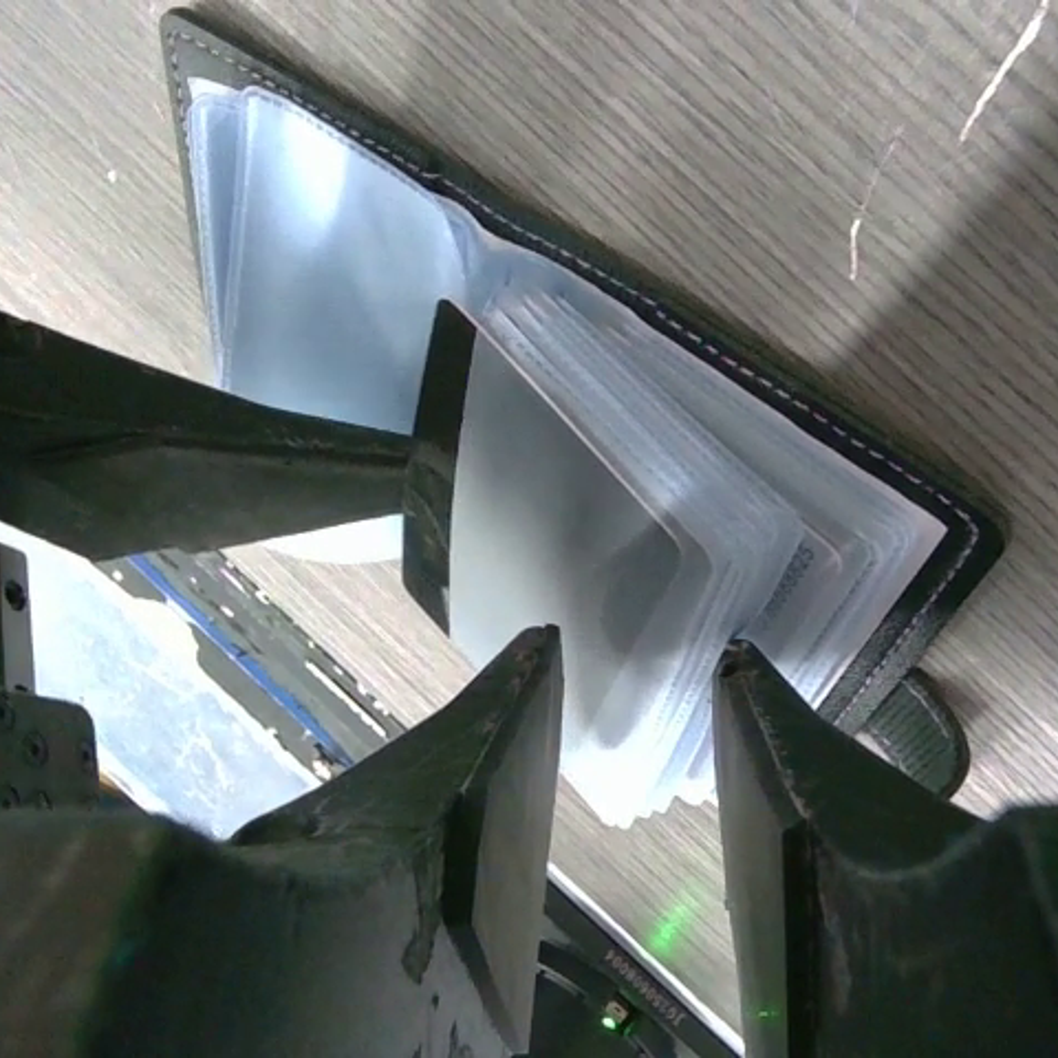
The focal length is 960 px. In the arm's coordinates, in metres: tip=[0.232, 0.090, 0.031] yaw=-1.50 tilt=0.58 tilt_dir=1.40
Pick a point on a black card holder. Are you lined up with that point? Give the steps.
Black card holder: pixel (199, 54)
Spot straight below the gripper: (632, 656)
Error right in the picture ≈ -0.102 m
Error up in the picture ≈ 0.067 m
Picture right, in the arm's axes = (cos(yaw), sin(yaw)) = (cos(-1.50), sin(-1.50)) = (0.071, -0.997)
Picture up, in the arm's axes = (-sin(yaw), cos(yaw)) = (0.997, 0.071)
Move = error right × picture right + error up × picture up = -0.102 × (0.071, -0.997) + 0.067 × (0.997, 0.071) = (0.060, 0.106) m
New position = tip + move = (0.232, 0.090) + (0.060, 0.106) = (0.292, 0.196) m
Distance to move = √(0.060² + 0.106²) = 0.122 m
Lined up (within 0.02 m)? 0.122 ≥ 0.02, so no
